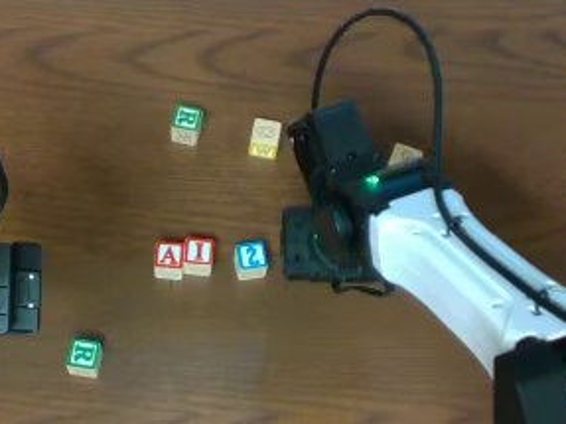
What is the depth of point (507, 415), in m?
0.490
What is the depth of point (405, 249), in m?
0.607
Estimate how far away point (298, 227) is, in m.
0.829
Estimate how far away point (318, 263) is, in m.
0.823
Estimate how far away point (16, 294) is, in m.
0.644
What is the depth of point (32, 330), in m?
0.647
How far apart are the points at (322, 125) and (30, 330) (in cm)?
27.9
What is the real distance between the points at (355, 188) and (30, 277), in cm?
24.3
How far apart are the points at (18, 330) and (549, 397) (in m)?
0.357
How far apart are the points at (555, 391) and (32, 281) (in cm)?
35.4
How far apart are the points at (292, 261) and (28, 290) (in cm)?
28.0
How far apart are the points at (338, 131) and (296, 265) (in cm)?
15.4
